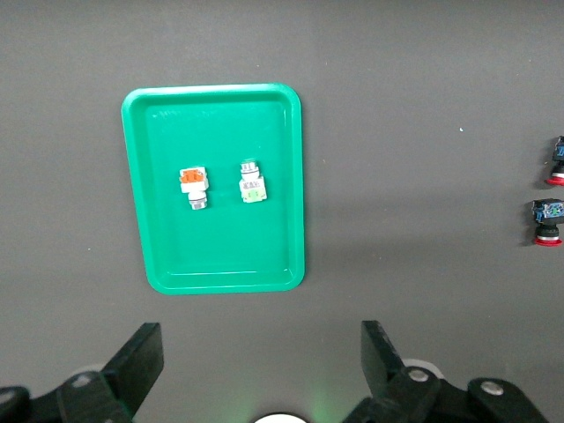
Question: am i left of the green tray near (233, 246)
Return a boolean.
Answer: False

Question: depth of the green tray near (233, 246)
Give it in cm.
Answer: Approx. 58.5 cm

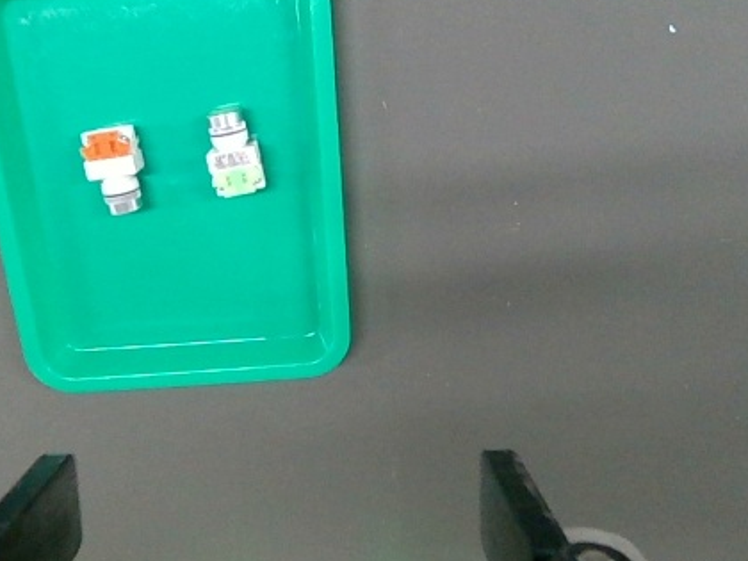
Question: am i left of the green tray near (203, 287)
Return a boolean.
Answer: False

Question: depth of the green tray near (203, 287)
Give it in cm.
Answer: Approx. 56.8 cm

